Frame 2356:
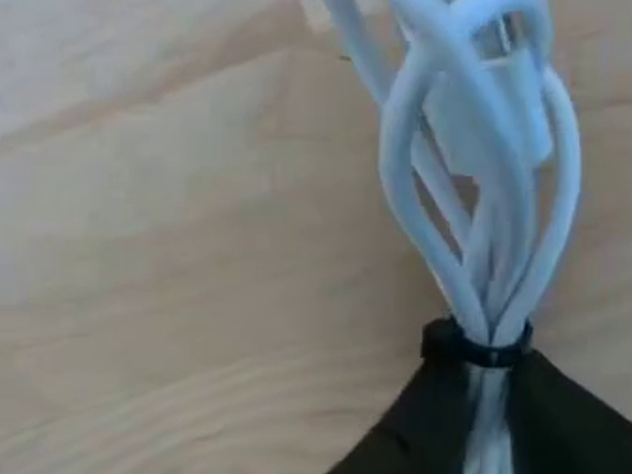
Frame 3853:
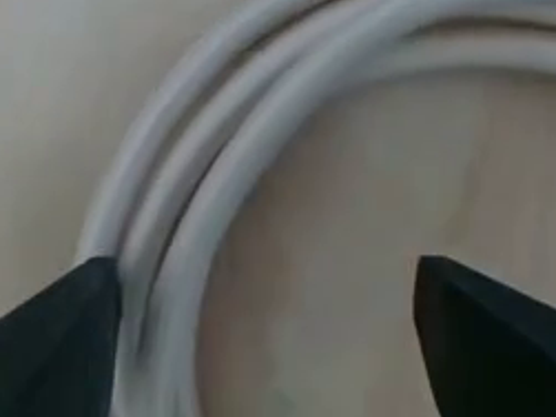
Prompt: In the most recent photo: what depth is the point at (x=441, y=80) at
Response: Approximately 12.7 cm.

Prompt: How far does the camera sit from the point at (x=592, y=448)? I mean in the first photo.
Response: Approximately 6.4 cm.

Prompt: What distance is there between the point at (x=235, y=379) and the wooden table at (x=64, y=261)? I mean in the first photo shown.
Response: Approximately 3.1 cm.

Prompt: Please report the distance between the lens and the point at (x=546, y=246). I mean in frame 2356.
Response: Approximately 7.7 cm.

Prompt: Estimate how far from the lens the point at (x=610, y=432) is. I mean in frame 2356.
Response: Approximately 6.7 cm.

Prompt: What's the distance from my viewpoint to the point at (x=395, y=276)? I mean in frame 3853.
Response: Approximately 13.2 cm.

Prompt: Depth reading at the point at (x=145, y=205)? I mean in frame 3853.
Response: Approximately 11.7 cm.

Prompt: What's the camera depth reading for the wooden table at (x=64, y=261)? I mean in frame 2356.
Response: Approximately 9.8 cm.

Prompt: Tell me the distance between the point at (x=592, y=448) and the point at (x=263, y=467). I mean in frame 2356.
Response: Approximately 5.8 cm.

